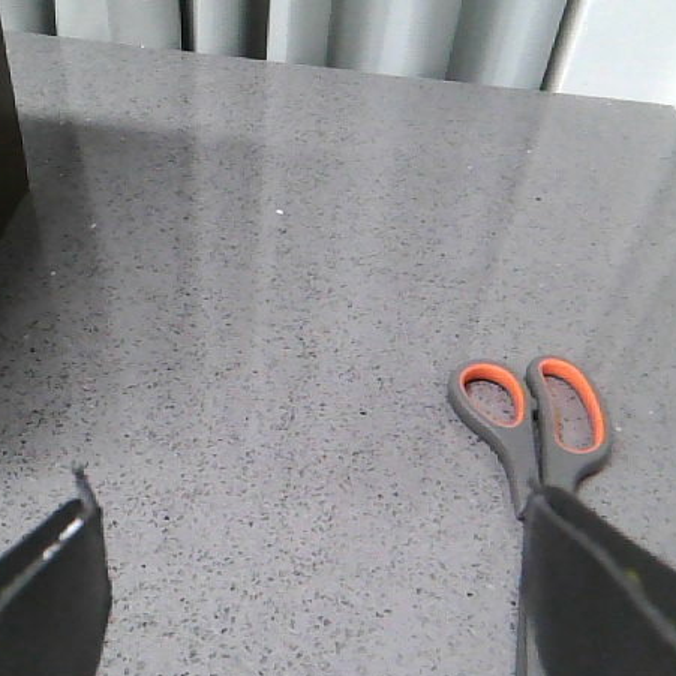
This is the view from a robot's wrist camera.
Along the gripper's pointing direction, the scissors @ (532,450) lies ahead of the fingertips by 20 centimeters.
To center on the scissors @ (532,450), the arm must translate right.
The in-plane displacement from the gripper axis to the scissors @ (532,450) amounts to 10 centimeters to the right and 10 centimeters down.
